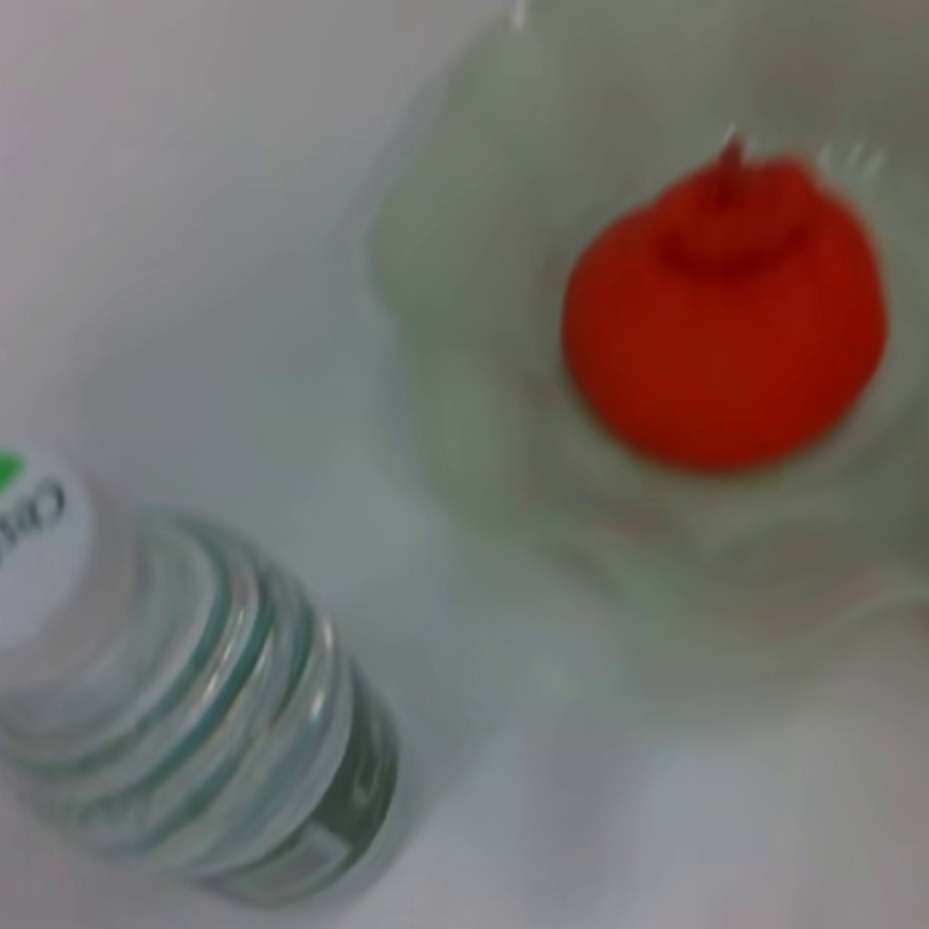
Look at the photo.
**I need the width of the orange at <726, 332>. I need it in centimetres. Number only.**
8.6

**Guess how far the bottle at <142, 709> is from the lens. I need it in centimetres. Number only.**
19.2

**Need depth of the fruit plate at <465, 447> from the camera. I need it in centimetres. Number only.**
30.8

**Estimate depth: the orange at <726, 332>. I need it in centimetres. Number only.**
31.0

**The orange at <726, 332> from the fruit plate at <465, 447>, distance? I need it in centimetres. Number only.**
7.2

